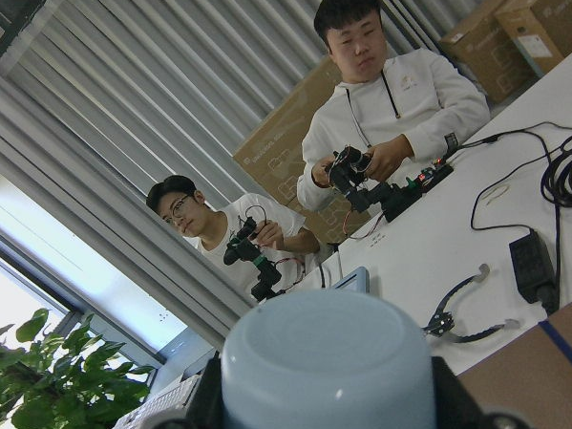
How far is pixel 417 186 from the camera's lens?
1.088 m

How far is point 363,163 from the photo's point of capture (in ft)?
4.028

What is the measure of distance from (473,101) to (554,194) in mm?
686

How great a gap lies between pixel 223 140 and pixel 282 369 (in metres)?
3.371

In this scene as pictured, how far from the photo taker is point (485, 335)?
2.026 feet

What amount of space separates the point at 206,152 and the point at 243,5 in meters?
1.074

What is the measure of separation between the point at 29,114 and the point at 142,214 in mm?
133

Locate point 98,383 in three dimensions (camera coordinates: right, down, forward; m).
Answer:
(-1.173, 1.061, 2.787)

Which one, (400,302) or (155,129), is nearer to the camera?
(400,302)

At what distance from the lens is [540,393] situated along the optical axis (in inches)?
16.90

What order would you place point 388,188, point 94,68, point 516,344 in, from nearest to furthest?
point 516,344 < point 388,188 < point 94,68

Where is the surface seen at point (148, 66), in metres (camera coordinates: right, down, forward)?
(-0.990, -1.066, 3.218)

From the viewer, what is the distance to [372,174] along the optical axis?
1234mm

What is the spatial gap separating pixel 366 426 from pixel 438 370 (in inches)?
1.85

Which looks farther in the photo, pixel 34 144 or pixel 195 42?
pixel 195 42

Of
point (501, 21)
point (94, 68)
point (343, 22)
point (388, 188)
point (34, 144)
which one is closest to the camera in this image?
point (34, 144)

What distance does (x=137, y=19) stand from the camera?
122.57 inches

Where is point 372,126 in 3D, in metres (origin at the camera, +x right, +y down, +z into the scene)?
(0.278, -0.281, 1.419)

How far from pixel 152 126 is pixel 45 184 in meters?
3.116

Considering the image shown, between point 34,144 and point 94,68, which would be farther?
point 94,68

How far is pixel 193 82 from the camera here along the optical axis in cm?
324.8

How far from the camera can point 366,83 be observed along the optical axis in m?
1.442

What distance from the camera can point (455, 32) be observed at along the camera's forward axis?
2.907 meters
